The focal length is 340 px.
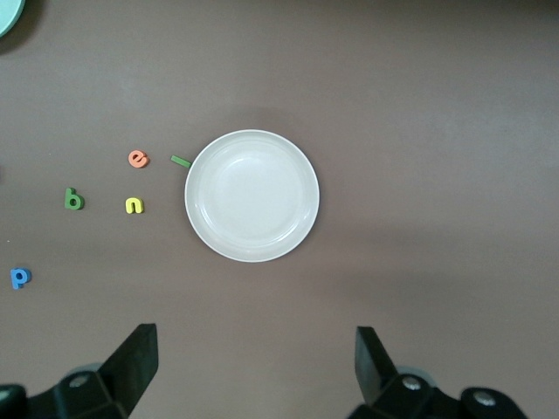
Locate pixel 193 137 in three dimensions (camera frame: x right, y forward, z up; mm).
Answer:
(-133, 510, 111)

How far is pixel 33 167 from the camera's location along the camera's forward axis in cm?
51.3

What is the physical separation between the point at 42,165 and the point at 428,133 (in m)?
0.59

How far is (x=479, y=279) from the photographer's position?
55.2 centimetres

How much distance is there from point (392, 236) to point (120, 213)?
431 millimetres

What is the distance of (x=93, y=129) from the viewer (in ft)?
1.66

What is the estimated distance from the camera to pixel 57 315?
1.816ft

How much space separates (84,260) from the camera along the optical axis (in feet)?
1.77

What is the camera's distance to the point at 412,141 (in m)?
0.52

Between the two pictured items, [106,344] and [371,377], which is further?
[106,344]

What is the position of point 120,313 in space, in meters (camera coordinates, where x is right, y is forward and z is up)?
(-0.267, 0.555, -0.170)

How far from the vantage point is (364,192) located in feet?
1.73

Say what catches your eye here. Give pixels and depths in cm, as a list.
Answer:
- beige plate (251,195): 51.9 cm

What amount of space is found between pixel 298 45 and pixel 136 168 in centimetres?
30.4

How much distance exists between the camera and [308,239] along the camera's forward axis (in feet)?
1.76

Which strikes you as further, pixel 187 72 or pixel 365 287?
pixel 365 287

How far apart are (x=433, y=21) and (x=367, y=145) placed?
20.0 cm

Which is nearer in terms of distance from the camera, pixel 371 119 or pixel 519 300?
pixel 371 119
